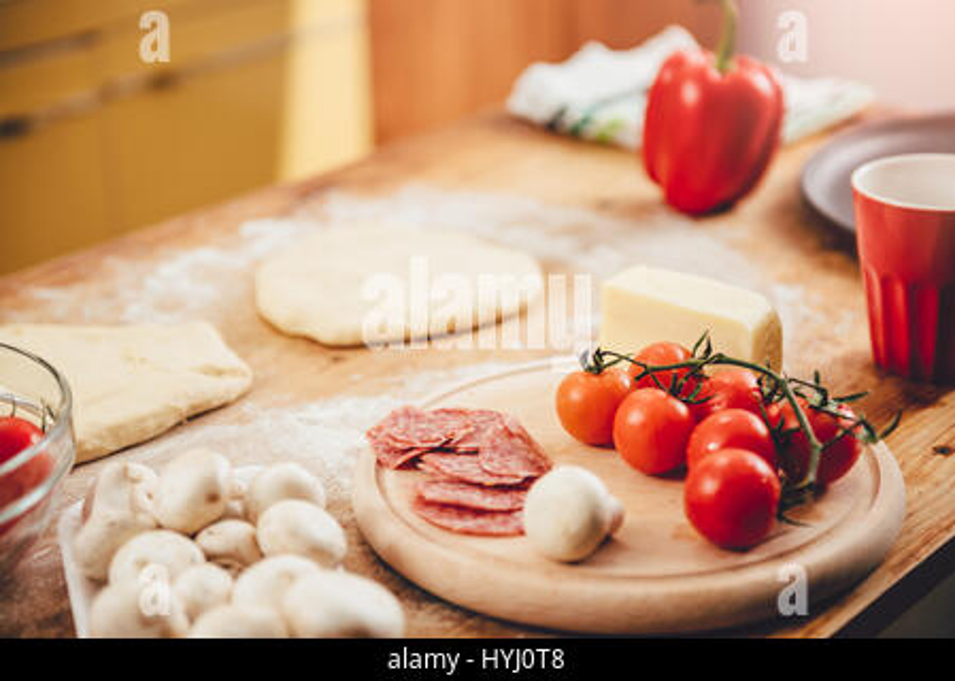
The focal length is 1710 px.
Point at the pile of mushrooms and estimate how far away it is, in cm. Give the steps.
Location: (222, 556)
Edge pixels: (81, 526), (392, 594)
Apparent span = sqrt((392 - 81)^2 + (594 - 526)^2) = 318 px
Real span: about 13.7 cm
Distance from the camera = focal length * real span / apparent span = 1710 * 13.7 / 318 = 73.7 cm
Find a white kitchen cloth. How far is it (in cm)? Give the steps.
Location: (630, 77)
Edge pixels: (515, 90), (873, 98)
Apparent span = sqrt((873 - 515)^2 + (98 - 90)^2) = 358 px
Real span: about 28.7 cm
Distance from the camera = focal length * real span / apparent span = 1710 * 28.7 / 358 = 137.1 cm
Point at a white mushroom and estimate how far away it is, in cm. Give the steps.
Location: (341, 607)
Edge pixels: (283, 601), (403, 613)
Apparent span = sqrt((403 - 283)^2 + (613 - 601)^2) = 121 px
Real span: about 4.9 cm
Distance from the camera = focal length * real span / apparent span = 1710 * 4.9 / 121 = 69.2 cm
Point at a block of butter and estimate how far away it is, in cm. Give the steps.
Location: (688, 316)
Edge pixels: (602, 301), (781, 330)
Apparent span = sqrt((781 - 602)^2 + (330 - 301)^2) = 181 px
Real span: about 9.5 cm
Distance from the camera = focal length * real span / apparent span = 1710 * 9.5 / 181 = 89.8 cm
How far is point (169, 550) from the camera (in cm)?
72.9
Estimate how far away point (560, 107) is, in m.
1.352
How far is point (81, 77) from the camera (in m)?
1.687
